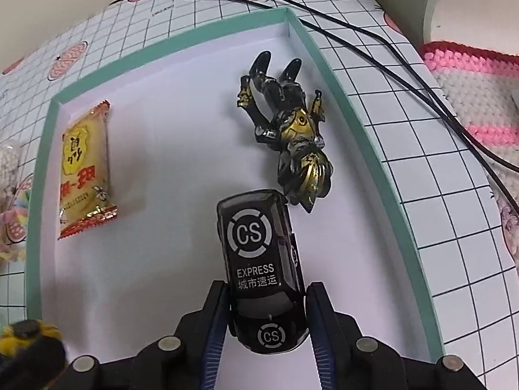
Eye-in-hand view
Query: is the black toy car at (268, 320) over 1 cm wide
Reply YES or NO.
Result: YES
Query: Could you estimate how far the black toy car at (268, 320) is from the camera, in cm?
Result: 10.9 cm
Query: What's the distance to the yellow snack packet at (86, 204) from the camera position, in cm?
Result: 16.5 cm
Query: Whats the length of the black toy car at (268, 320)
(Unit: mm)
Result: 68 mm
